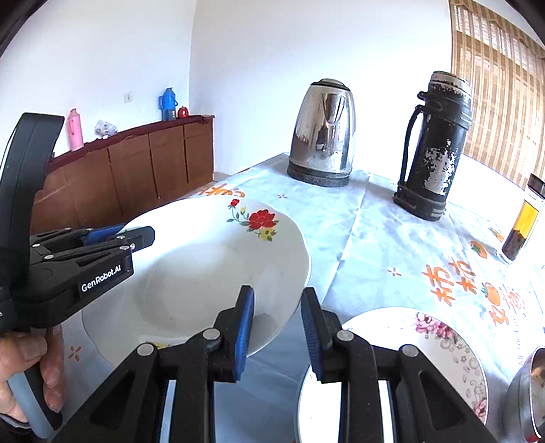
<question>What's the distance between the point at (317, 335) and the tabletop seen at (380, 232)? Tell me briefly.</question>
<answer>Best guess: 12.0 inches.</answer>
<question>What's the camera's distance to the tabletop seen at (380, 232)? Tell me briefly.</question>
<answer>Looks like 13.1 inches.</answer>
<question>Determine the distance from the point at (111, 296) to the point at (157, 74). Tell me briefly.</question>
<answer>My estimate is 98.7 inches.</answer>
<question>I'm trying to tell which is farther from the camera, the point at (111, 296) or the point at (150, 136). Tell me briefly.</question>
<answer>It's the point at (150, 136).</answer>
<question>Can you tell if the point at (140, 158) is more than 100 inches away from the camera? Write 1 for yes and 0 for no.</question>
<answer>0</answer>
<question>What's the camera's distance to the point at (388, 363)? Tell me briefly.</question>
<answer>Depth: 2.3 inches.</answer>
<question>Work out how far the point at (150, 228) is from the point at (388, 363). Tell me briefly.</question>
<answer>About 7.7 inches, straight-line.</answer>
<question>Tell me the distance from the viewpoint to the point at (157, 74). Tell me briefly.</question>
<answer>Maybe 66.8 inches.</answer>
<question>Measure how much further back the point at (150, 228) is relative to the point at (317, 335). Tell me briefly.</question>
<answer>Roughly 4.0 inches.</answer>
